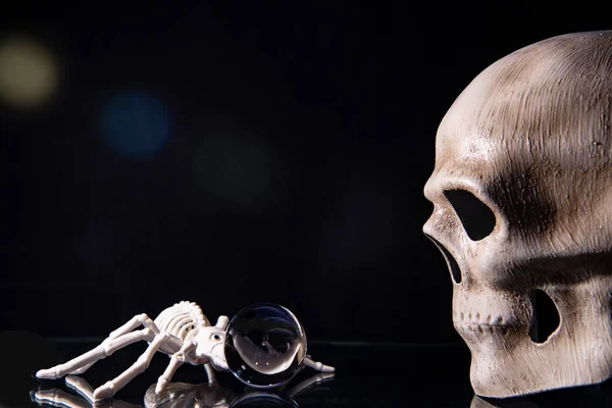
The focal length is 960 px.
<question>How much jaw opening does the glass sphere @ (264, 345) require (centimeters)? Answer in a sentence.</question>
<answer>The width across the glass sphere @ (264, 345) works out to 5.2 cm.</answer>
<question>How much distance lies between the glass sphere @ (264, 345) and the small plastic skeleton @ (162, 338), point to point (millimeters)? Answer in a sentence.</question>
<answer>A straight line from the glass sphere @ (264, 345) to the small plastic skeleton @ (162, 338) would be 78 mm long.</answer>
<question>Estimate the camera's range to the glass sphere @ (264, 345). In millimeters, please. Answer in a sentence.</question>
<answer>From the viewpoint of this photo, the glass sphere @ (264, 345) is 589 mm away.</answer>
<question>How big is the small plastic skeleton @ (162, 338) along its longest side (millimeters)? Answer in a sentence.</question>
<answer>End to end, the small plastic skeleton @ (162, 338) spans about 200 mm.</answer>
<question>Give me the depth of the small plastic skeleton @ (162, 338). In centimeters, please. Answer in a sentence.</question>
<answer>The distance from the camera to the small plastic skeleton @ (162, 338) is 62.7 cm.</answer>
